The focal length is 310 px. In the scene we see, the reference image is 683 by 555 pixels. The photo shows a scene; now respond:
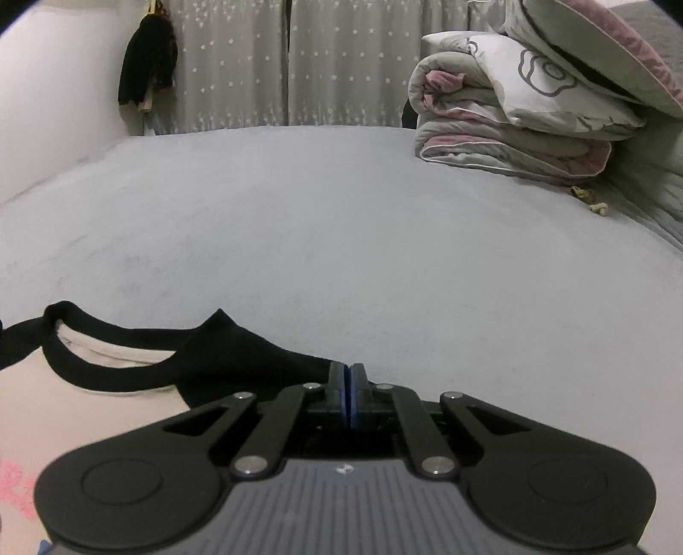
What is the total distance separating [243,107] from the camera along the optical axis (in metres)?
2.053

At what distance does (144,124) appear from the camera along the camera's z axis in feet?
6.788

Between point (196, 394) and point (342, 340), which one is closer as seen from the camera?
point (196, 394)

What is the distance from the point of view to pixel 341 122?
6.744 feet

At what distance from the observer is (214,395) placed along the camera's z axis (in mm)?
139

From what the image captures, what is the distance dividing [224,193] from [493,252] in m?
0.368

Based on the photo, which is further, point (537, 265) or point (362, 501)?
point (537, 265)

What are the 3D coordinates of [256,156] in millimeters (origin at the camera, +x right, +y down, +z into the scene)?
(-190, -305, 635)

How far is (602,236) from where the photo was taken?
34.1 centimetres

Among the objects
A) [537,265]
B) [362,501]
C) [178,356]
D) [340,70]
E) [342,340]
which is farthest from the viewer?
[340,70]

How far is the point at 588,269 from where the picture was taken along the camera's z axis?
0.881ft

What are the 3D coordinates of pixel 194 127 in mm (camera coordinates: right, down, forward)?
(-1239, -1398, 2167)

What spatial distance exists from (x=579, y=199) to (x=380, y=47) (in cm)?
195.9

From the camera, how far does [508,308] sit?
8.63 inches

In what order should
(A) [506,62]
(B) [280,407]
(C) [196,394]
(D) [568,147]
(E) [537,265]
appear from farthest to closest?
(D) [568,147]
(A) [506,62]
(E) [537,265]
(C) [196,394]
(B) [280,407]

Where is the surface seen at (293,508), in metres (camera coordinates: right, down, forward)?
(-0.008, 0.035, 0.044)

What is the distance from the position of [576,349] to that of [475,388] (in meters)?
0.097

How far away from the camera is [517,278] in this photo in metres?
0.252

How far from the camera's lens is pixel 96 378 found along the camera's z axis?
0.488 ft

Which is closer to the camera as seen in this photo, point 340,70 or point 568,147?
point 568,147

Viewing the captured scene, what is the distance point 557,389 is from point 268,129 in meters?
1.211

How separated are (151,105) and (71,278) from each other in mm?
2575

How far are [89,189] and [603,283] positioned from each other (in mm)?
957
